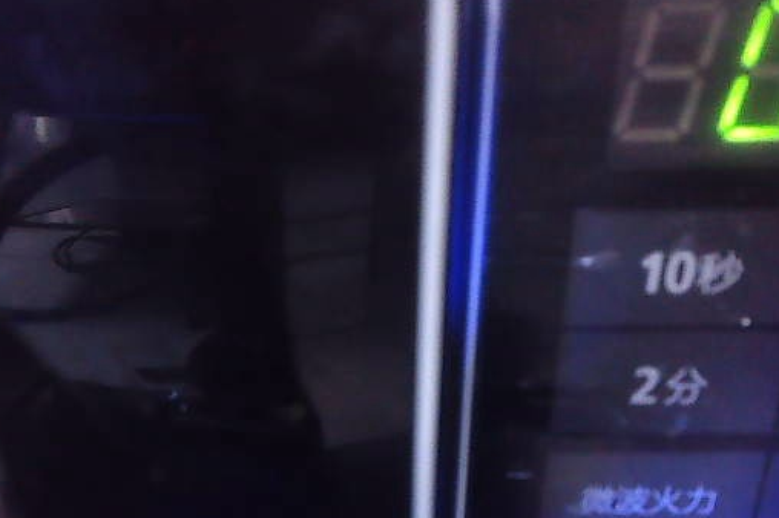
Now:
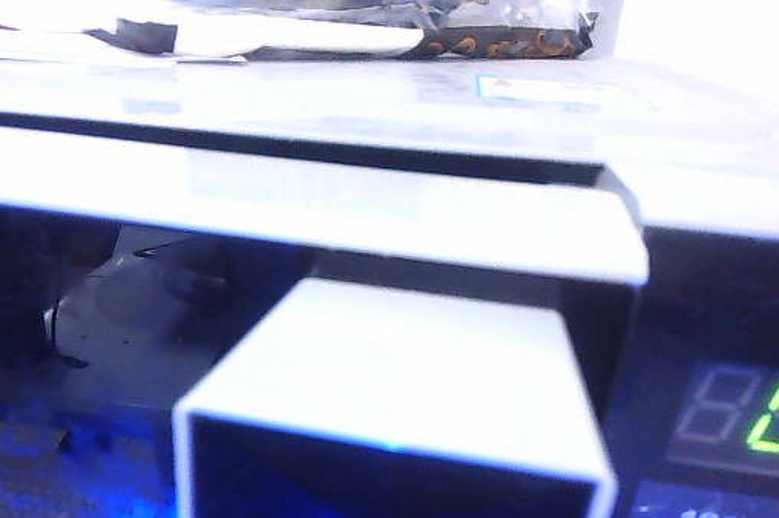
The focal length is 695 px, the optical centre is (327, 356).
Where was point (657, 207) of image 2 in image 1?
out of view
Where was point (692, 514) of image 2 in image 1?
[657, 258]
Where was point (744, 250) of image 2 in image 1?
out of view
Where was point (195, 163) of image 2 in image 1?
out of view
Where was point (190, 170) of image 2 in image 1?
out of view
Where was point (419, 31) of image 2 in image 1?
out of view
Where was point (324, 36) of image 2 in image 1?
out of view
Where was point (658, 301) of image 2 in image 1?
out of view
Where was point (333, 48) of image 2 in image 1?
out of view
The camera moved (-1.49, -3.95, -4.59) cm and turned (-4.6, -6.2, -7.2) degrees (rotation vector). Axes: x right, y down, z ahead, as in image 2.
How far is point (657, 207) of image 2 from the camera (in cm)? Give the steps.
Same point in image 1: out of view, so can't triangulate
Estimated depth ≈ 10.4 cm
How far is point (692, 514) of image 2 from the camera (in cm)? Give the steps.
Same point in image 1: (657, 258)
Lens distortion: small
Without the rotation = (657, 258) rotated by (4.6, 6.2, 7.2) degrees = (774, 243)
Shift in y = 243 - 514 = -271 px
Pixels from centre = 243 - 356 = -113 px
Depth = (focal length × move down - pixels from centre × move ahead) / shift = (695 × (-3.95) - (-113) × (-4.59)) / (-271) = (-2745.25 - 518.67) / (-271) = -3263.92 / (-271) = 12.0 cm
